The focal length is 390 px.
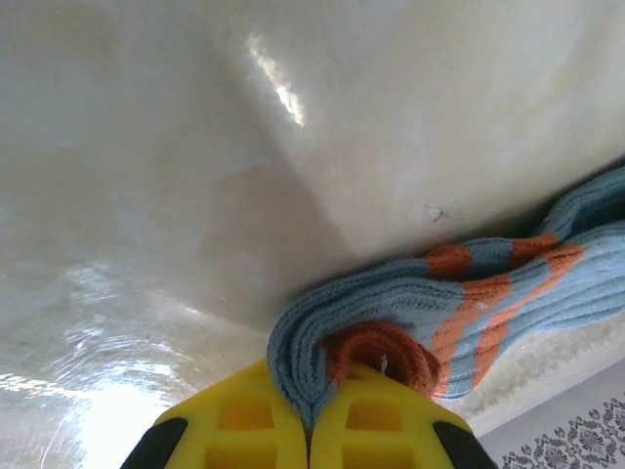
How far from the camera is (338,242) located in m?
0.07

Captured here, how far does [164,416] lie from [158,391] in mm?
25

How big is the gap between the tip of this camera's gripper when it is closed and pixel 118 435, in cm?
5.0

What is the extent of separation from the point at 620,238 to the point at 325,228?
76 millimetres

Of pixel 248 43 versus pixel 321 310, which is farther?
pixel 321 310

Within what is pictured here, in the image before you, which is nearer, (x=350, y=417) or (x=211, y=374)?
(x=350, y=417)

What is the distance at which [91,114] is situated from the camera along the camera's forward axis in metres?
0.04

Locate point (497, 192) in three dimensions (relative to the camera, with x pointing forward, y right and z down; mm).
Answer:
(81, 40, -9)

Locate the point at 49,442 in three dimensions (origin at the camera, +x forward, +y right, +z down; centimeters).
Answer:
(8.5, -5.7, 4.6)

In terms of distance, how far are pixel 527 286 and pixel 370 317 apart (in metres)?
0.04

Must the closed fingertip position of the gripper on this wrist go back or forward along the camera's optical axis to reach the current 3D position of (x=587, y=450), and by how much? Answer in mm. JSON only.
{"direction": "forward", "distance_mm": 480}

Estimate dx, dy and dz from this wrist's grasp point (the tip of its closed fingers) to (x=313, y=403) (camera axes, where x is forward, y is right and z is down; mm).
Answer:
(-25, 1, -4)

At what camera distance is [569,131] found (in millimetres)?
74

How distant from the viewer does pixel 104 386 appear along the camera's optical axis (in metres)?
0.08

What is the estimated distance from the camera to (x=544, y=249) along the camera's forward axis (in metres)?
0.09

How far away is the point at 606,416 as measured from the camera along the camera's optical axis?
579mm

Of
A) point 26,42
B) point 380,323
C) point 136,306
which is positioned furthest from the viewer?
point 380,323

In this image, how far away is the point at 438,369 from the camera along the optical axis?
114 mm

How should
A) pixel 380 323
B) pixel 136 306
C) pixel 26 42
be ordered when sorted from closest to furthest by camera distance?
pixel 26 42 < pixel 136 306 < pixel 380 323

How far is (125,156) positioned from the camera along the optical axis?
44 mm

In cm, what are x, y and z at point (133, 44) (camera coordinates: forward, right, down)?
(3.6, -1.6, -1.8)

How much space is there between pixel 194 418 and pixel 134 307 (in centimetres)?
2.1

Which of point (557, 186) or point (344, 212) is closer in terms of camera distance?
point (344, 212)

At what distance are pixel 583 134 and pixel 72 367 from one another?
108mm

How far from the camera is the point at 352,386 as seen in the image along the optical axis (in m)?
0.08

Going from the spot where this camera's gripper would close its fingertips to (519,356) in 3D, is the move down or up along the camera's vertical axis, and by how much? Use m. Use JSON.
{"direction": "down", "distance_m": 0.039}

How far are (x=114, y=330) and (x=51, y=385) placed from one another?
18mm
